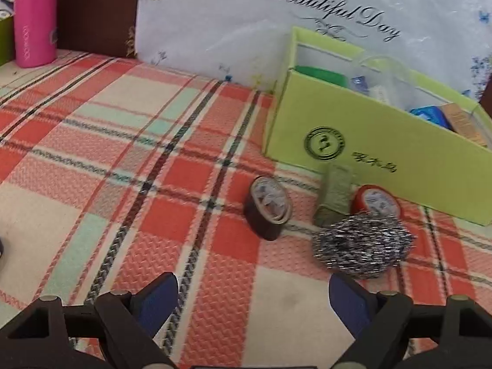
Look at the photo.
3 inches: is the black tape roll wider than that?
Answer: No
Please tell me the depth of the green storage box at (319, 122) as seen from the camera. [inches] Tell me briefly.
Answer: About 10.2 inches from the camera.
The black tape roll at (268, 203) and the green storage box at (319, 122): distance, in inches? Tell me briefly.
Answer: Roughly 3.3 inches.
